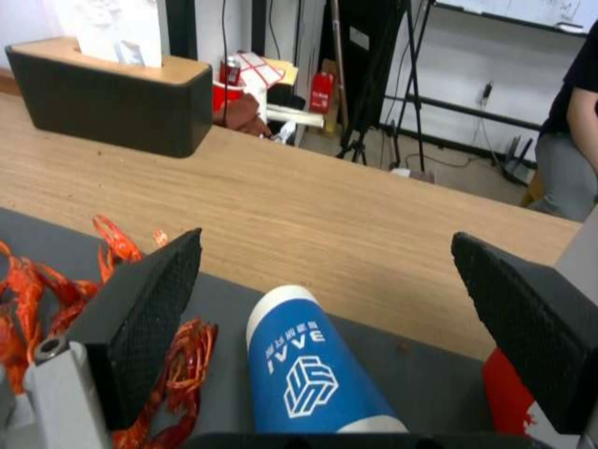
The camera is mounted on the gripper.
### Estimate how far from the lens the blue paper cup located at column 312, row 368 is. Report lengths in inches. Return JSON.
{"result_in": 6.2}

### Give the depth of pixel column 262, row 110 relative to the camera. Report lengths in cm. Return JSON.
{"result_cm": 84.5}

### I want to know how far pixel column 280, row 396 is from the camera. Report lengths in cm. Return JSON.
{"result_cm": 15.5}

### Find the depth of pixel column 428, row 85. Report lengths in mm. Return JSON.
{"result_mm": 2357}

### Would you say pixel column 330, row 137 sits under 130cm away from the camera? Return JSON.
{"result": false}

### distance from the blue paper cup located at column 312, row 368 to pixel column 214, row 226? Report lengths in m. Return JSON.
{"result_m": 0.213}

